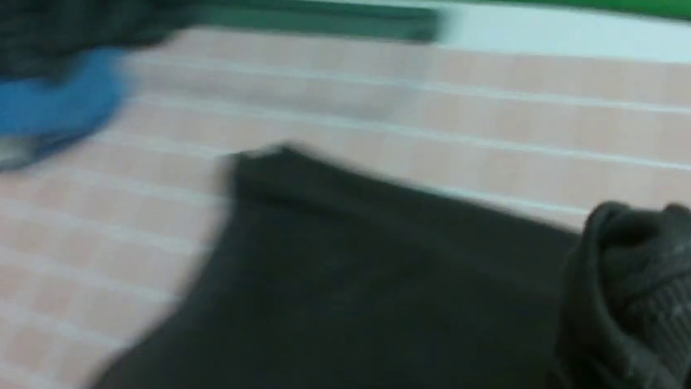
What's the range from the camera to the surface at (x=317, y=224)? 47.2 cm
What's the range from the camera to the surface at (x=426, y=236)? 44.4 cm
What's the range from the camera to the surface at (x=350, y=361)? 42.3 cm
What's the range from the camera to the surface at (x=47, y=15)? 57.8 cm
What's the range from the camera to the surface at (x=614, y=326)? 10.6 cm
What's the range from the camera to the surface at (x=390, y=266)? 44.0 cm
